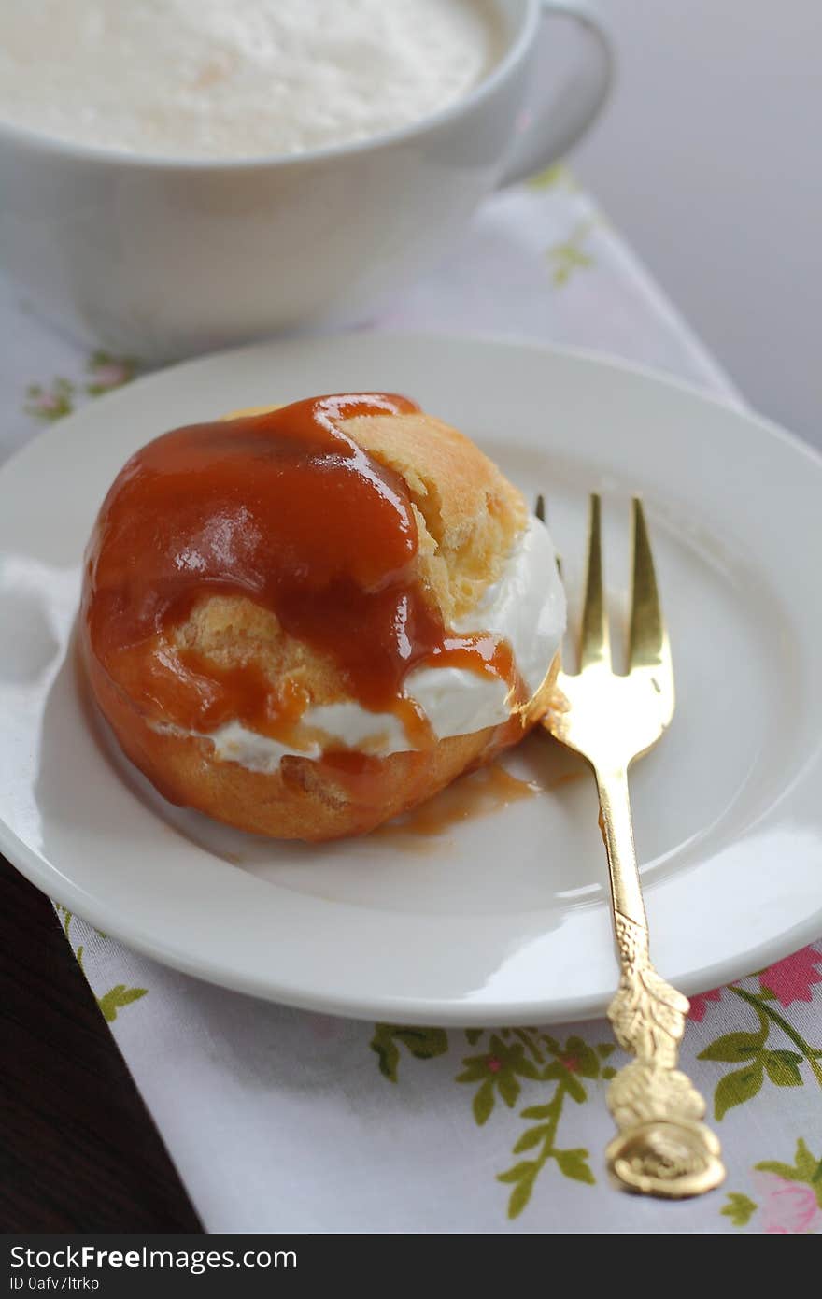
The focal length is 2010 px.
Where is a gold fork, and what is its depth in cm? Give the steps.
Pixel: (641, 995)
Edge pixels: (594, 496), (672, 1198)
Size in the image = √((672 − 594)² + (1198 − 496)²) = 706 px
Real size ≈ 11.4 cm
Depth = focal length × real size / size in the image = 2010 × 11.4 / 706 = 32.5 cm
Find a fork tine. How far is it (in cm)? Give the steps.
Pixel: (594, 599)
Edge pixels: (594, 663), (595, 492)
Size in the image = √((595 − 594)² + (663 − 492)²) = 171 px
Real size ≈ 3.4 cm
Depth = focal length × real size / size in the image = 2010 × 3.4 / 171 = 40.0 cm
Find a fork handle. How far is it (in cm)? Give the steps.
Pixel: (649, 1035)
Edge pixels: (606, 770), (673, 1195)
Size in the image = √((673 − 606)² + (1195 − 770)²) = 430 px
Real size ≈ 6.5 cm
Depth = focal length × real size / size in the image = 2010 × 6.5 / 430 = 30.4 cm
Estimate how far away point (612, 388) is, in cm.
45.0
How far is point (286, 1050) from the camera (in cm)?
33.1
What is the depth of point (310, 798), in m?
0.35
